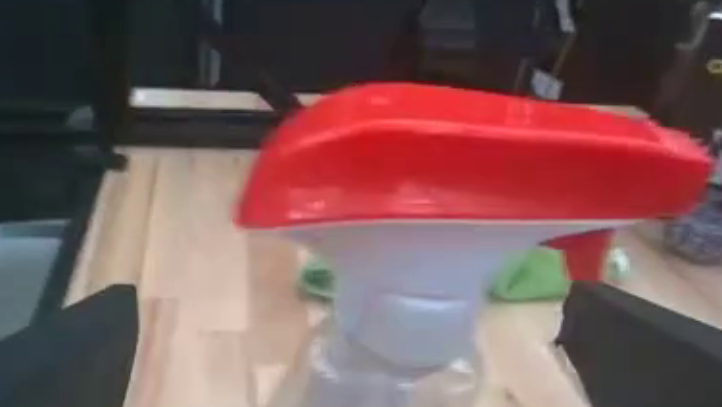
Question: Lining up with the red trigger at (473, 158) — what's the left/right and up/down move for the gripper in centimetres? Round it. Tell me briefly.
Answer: It needs 2 centimeters right and 2 centimeters up.

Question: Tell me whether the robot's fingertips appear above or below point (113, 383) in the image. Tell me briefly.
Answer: The robot's fingertips appear above point (113, 383) in the image.

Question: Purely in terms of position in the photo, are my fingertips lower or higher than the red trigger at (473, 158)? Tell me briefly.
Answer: The fingertips are lower in the photo.

